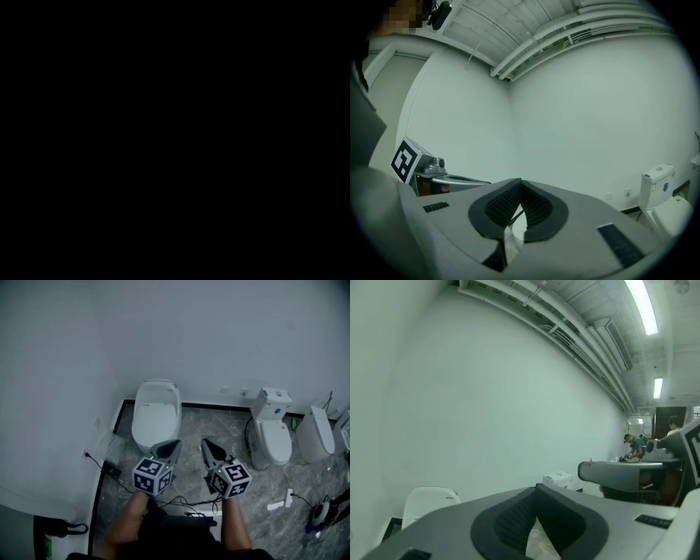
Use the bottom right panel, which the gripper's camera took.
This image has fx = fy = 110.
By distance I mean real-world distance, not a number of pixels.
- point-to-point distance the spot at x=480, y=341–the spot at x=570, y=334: 106 cm
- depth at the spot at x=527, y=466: 114 cm
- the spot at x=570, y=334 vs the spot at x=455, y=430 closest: the spot at x=455, y=430
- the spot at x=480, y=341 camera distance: 94 cm
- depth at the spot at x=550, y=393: 134 cm
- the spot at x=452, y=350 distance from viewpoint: 82 cm
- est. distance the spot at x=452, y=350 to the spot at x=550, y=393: 111 cm
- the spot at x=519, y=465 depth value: 109 cm
